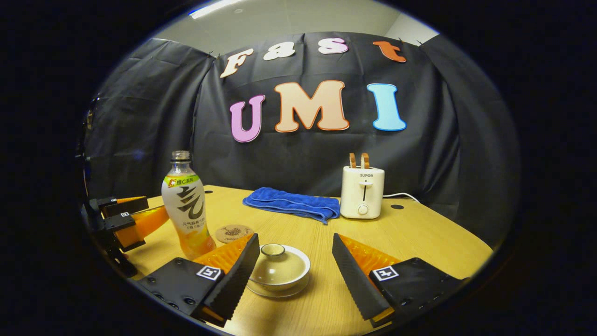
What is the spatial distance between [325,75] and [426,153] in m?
0.735

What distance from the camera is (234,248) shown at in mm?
108

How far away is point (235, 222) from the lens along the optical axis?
37.5cm

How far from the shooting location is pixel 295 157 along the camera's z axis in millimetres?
780

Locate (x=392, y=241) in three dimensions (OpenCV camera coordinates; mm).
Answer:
(210, 179, 259)

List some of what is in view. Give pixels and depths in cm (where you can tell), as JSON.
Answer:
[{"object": "white toaster", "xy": [362, 192], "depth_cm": 39.3}, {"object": "blue towel", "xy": [293, 203], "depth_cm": 49.0}, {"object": "table", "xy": [420, 233]}]

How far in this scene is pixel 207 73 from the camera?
886 millimetres

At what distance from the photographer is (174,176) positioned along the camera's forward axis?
13.3 cm

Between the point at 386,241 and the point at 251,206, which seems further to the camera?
the point at 251,206

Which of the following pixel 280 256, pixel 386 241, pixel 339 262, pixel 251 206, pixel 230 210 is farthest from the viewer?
pixel 251 206

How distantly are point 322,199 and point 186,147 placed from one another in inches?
42.88

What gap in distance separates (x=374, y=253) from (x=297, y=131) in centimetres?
74.4

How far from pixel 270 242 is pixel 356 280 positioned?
0.255m

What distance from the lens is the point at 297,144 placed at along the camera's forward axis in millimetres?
770

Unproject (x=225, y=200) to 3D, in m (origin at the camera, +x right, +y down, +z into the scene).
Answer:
(-0.322, 0.138, 0.582)

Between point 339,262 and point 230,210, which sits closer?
point 339,262

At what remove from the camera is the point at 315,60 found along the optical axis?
28.50 inches

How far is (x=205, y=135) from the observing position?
0.914 m
